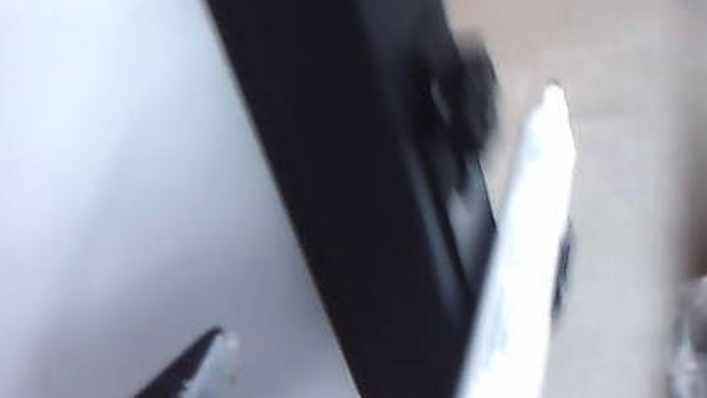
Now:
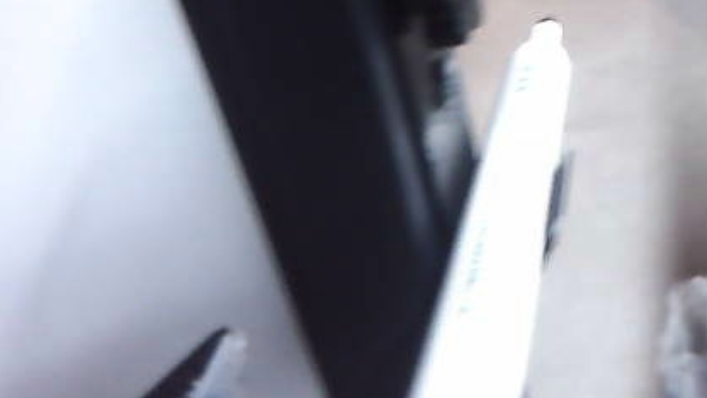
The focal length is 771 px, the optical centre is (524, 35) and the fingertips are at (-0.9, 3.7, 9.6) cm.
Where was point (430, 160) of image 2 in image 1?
[455, 237]
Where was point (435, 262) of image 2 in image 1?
[461, 327]
